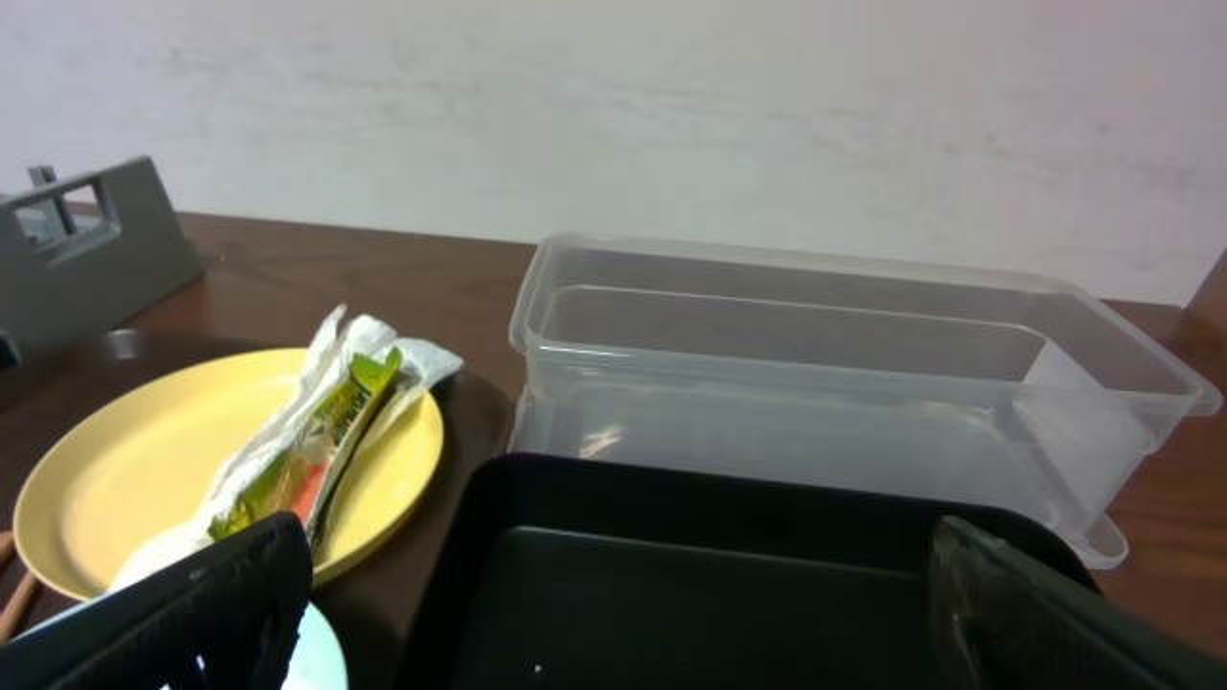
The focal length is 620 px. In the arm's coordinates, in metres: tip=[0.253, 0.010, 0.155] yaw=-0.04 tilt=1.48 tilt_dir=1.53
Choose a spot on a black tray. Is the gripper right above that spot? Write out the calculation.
Black tray: at (627, 575)
Going straight down, the gripper lands: below the image
Offset right in the image ≈ 0.014 m
Offset up in the image ≈ 0.133 m
Image right, in the arm's axes = (cos(yaw), sin(yaw)) = (cos(-0.04), sin(-0.04)) = (0.999, -0.040)
Image up, in the arm's axes = (-sin(yaw), cos(yaw)) = (0.040, 0.999)
Move = offset right * image right + offset up * image up = 0.014 * (0.999, -0.040) + 0.133 * (0.040, 0.999) = (0.019, 0.132) m
Goal = tip + move = (0.253, 0.010) + (0.019, 0.132) = (0.272, 0.142) m
Length of the move = sqrt(0.019^2 + 0.132^2) = 0.133 m
Lined up (within 0.02 m)? 0.133 >= 0.02, so no
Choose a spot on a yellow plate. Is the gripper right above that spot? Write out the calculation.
Yellow plate: at (117, 485)
Going straight down, the gripper lands: below the image
Offset right in the image ≈ -0.240 m
Offset up in the image ≈ 0.164 m
Image right, in the arm's axes = (cos(yaw), sin(yaw)) = (cos(-0.04), sin(-0.04)) = (0.999, -0.040)
Image up, in the arm's axes = (-sin(yaw), cos(yaw)) = (0.040, 0.999)
Move = offset right * image right + offset up * image up = -0.240 * (0.999, -0.040) + 0.164 * (0.040, 0.999) = (-0.233, 0.173) m
Goal = tip + move = (0.253, 0.010) + (-0.233, 0.173) = (0.020, 0.183) m
Length of the move = sqrt((-0.233)^2 + 0.173^2) = 0.290 m
Lined up (within 0.02 m)? 0.290 >= 0.02, so no
